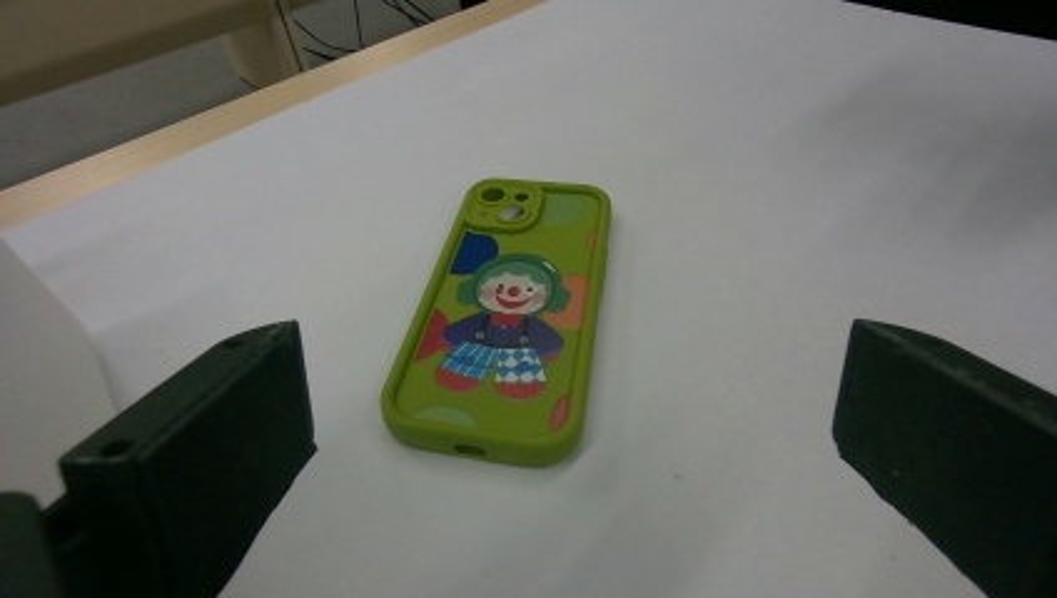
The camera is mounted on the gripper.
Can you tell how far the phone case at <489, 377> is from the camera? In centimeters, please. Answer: Roughly 20.9 centimeters from the viewpoint.
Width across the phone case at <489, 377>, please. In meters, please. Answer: 0.076 meters wide.
